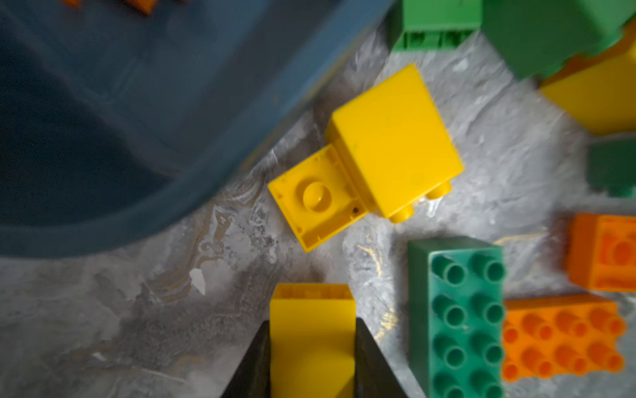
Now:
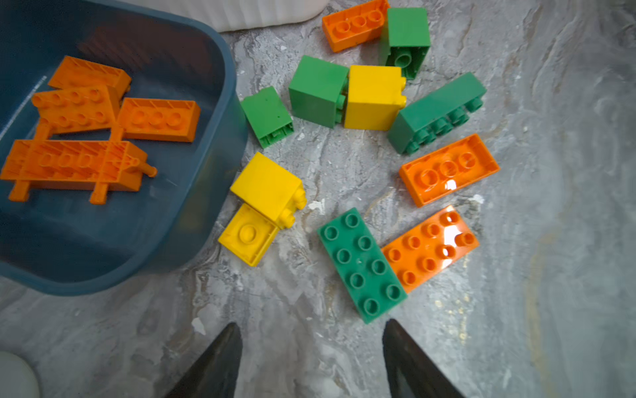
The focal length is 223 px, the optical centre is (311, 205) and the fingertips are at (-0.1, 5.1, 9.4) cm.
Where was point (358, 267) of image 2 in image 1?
[462, 337]
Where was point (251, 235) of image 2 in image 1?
[318, 201]
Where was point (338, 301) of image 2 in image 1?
[393, 337]
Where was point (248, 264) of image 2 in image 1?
[299, 240]
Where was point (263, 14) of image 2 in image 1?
out of view
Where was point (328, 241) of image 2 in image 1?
[441, 282]
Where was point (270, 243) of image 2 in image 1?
[345, 228]
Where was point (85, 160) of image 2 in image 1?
out of view
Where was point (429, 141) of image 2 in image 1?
out of view
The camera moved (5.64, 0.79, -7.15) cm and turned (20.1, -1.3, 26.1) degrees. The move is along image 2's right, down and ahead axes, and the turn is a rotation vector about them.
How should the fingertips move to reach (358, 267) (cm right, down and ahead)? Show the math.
Same point in image 1: (462, 337)
Lens distortion: small
With the camera's turn undone = (462, 337) rotated by (-20.1, 1.3, -26.1) degrees = (586, 357)
Disparity in x = 586 - 358 = 228 px
Pixels from centre = 586 - 311 = 275 px
Depth = (focal length * move right - pixels from centre * move ahead) / disparity = (223 * 5.64 - 275 * (-7.15)) / 228 = (1257.72 - (-1966.25)) / 228 = 3223.97 / 228 = 14.1 cm
Right of the camera ≈ 3.0 cm
Down from the camera ≈ 3.7 cm
From the fingertips = (right, down, depth) - fingertips = (3.0, 3.7, 14.1) - (-0.1, 5.1, 9.4) = (3.1, -1.4, 4.7) cm
Would the fingertips close on that exact spot? no
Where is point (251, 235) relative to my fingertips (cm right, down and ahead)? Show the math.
Same point in image 1: (318, 201)
Lens distortion: small
With the camera's turn undone = (318, 201) rotated by (-20.1, 1.3, -26.1) degrees = (339, 275)
Disparity in x = 339 - 251 = 88 px
Pixels from centre = 339 - 311 = 28 px
Depth = (focal length * move right - pixels from centre * move ahead) / disparity = (223 * 5.64 - 28 * (-7.15)) / 88 = (1257.72 - (-200.2)) / 88 = 1457.92 / 88 = 16.6 cm
Right of the camera = (x - centre x) * depth / focal length = (251 - 311) * 16.6 / 223 = -4.5 cm
Down from the camera = (y - centre y) * depth / focal length = (235 - 205) * 16.6 / 223 = 2.2 cm
From the fingertips = (right, down, depth) - fingertips = (-4.5, 2.2, 16.6) - (-0.1, 5.1, 9.4) = (-4.4, -2.9, 7.2) cm
Would the fingertips close on that exact spot? no
